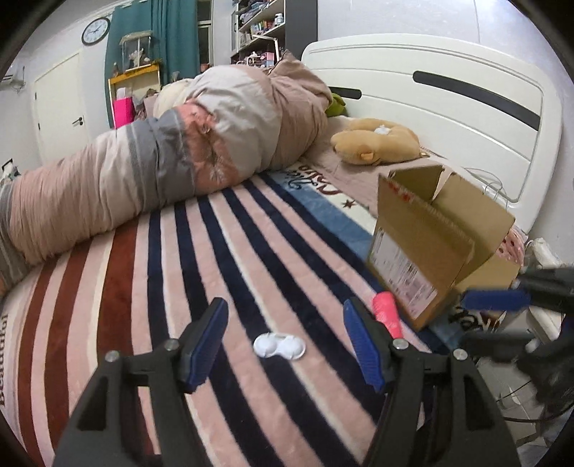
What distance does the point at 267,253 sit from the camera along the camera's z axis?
39.2 centimetres

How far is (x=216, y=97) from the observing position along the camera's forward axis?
0.45 meters

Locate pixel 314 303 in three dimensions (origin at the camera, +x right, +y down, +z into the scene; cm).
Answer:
(4.2, 8.7, 31.1)

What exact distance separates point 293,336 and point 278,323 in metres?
0.03

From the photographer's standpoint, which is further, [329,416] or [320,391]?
[320,391]

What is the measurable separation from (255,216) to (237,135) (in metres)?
0.21

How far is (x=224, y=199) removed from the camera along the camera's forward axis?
55.6cm

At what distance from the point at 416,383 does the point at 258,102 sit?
57.8cm

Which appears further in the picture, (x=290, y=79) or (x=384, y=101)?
(x=384, y=101)

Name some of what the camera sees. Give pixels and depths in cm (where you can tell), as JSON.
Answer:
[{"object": "white headboard", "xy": [448, 89]}, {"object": "tan plush toy", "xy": [376, 142], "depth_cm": 49.8}, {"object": "open cardboard box", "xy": [423, 252], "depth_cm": 22.0}, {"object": "striped blanket", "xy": [179, 287], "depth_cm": 32.7}, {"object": "small white double-lobed case", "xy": [279, 347], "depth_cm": 24.6}, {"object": "rolled quilt", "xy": [172, 158], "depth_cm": 45.1}]

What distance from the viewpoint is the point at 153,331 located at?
0.850 ft

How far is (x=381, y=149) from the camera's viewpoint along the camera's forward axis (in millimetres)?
499

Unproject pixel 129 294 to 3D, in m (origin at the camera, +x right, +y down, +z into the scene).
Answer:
(-0.273, 0.090, 0.304)

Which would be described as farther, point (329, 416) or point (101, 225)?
point (101, 225)

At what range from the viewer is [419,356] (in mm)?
65

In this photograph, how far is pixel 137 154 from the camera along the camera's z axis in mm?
397

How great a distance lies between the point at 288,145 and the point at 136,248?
1.628 feet

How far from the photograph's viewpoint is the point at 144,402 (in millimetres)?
174
